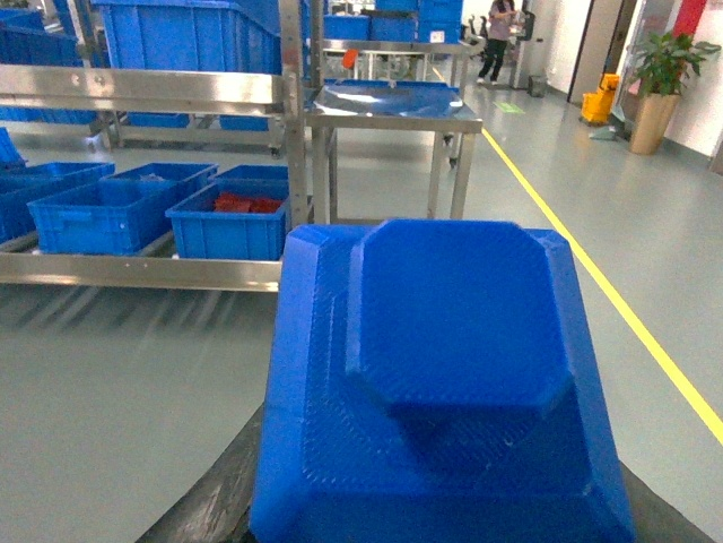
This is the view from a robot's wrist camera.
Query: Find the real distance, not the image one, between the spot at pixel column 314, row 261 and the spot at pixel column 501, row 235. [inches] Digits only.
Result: 1.1
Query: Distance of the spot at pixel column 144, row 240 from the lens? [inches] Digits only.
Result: 60.0
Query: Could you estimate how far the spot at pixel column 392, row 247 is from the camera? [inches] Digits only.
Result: 2.5
